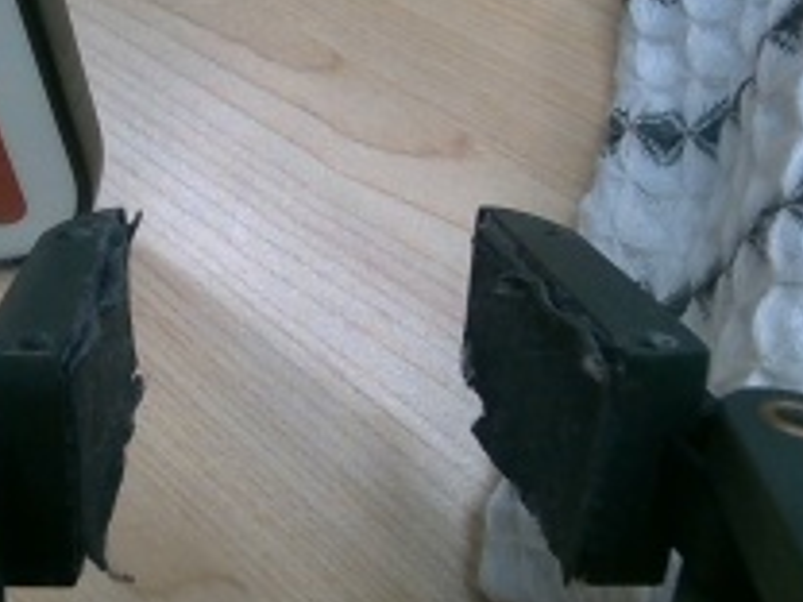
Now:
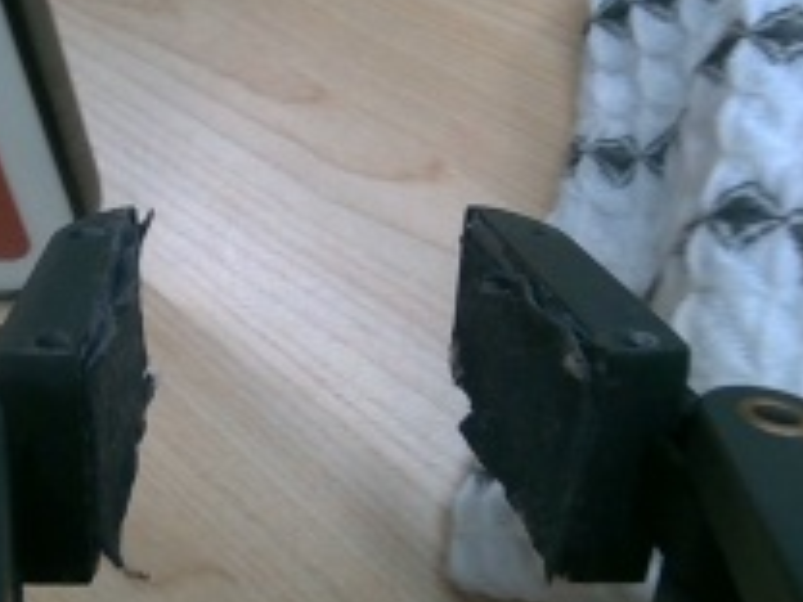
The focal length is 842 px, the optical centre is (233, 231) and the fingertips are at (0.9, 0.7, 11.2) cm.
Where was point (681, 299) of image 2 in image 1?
[761, 293]
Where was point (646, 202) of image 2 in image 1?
[696, 183]
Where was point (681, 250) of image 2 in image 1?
[755, 237]
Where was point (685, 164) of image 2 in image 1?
[751, 141]
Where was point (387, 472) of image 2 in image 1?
[411, 473]
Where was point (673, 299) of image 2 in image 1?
[748, 292]
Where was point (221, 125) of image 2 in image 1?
[230, 94]
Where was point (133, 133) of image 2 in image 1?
[133, 102]
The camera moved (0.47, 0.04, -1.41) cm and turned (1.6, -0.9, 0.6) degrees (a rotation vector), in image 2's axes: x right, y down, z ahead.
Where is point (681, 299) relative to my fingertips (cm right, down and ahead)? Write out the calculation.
In image 1: (761, 293)
Lens distortion: small
Corrected for the turn = (761, 293) rotated by (-1.6, 0.9, -0.6) degrees = (782, 312)
Disparity in x = 782 - 681 = 101 px
Pixels from centre = 782 - 233 = 549 px
Depth = (focal length × move right - pixels from centre × move ahead) / disparity = (842 × 0.47 - 549 × (-1.41)) / 101 = (395.74 - (-774.09)) / 101 = 1169.83 / 101 = 11.6 cm
Right of the camera = (x - centre x) × depth / focal length = (681 - 233) × 11.6 / 842 = 6.2 cm
Down from the camera = (y - centre y) × depth / focal length = (299 - 231) × 11.6 / 842 = 0.9 cm
Offset = (right, down, depth) - fingertips = (6.2, 0.9, 11.6) - (0.9, 0.7, 11.2) = (5.3, 0.2, 0.4) cm
Would closing now pinch that exact spot? no
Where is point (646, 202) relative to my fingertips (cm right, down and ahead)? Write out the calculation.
In image 1: (696, 183)
Lens distortion: small
Corrected for the turn = (696, 183) rotated by (-1.6, 0.9, -0.6) degrees = (712, 201)
Disparity in x = 712 - 646 = 66 px
Pixels from centre = 712 - 233 = 479 px
Depth = (focal length × move right - pixels from centre × move ahead) / disparity = (842 × 0.47 - 479 × (-1.41)) / 66 = (395.74 - (-675.39)) / 66 = 1071.13 / 66 = 16.2 cm
Right of the camera = (x - centre x) × depth / focal length = (646 - 233) × 16.2 / 842 = 7.9 cm
Down from the camera = (y - centre y) × depth / focal length = (202 - 231) × 16.2 / 842 = -0.6 cm
Offset = (right, down, depth) - fingertips = (7.9, -0.6, 16.2) - (0.9, 0.7, 11.2) = (7.0, -1.3, 5.0) cm
Would closing now pinch that exact spot? no
